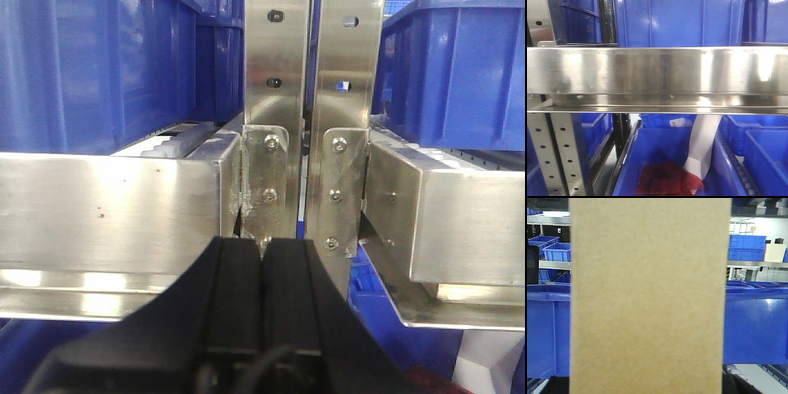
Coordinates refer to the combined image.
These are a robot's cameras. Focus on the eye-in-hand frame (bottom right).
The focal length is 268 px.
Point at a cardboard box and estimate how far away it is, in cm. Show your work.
Pixel: (648, 317)
Opposite edges: (571, 328), (723, 328)
Apparent size = 723 - 571 = 152 px
Real size ≈ 4.7 cm
Distance from the camera = focal length · real size / apparent size = 268 · 4.7 / 152 = 8.3 cm
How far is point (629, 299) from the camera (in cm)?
8.2
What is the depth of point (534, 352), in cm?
52.9
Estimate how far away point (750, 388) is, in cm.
9.4
